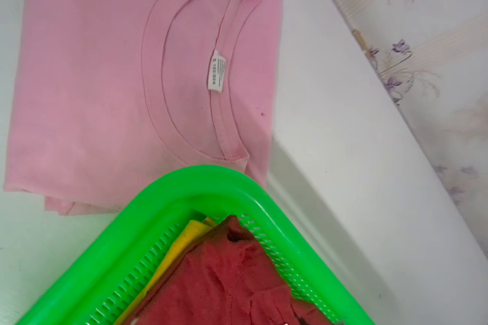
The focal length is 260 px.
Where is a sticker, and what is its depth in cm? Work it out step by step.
Position in the image: (215, 80)
Opposite edges: (213, 91), (219, 55)
Span in the image = sqrt((219 - 213)^2 + (91 - 55)^2) = 36 px
Actual span ≈ 3.5 cm
Distance from the camera = focal length * actual span / span in the image = 260 * 3.5 / 36 = 25.3 cm
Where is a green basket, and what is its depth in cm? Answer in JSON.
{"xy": [117, 282], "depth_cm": 18.7}
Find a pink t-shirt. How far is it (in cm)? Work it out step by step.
Position in the image: (120, 116)
Opposite edges: (15, 88), (274, 88)
Span in the image = 274 - 15 = 259 px
Actual span ≈ 23.4 cm
Distance from the camera = focal length * actual span / span in the image = 260 * 23.4 / 259 = 23.5 cm
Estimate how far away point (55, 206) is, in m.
0.212
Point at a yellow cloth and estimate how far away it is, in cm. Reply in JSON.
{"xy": [197, 229], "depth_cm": 22.5}
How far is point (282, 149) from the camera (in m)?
0.300
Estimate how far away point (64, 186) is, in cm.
21.1
